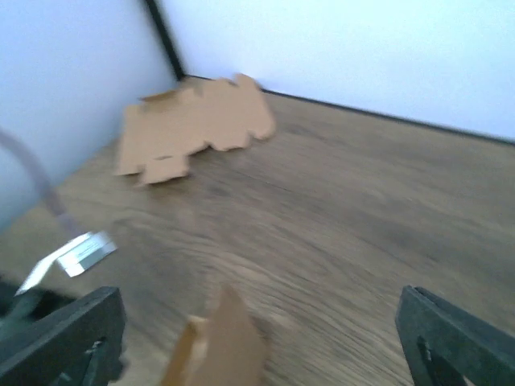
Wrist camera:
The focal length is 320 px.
**Question:** Does aligning the hand with the paper box at [220, 349] involve moving right?
**Answer:** No.

**Question:** Up or down from the gripper's aim in the wrist cam: how far to the paper box at [220, 349]? Tell me briefly.
**Answer:** Around 13.7 cm down, I think.

**Question:** remaining TCP advance to the paper box at [220, 349]? Tell me briefly.
**Answer:** 9.3 cm forward.

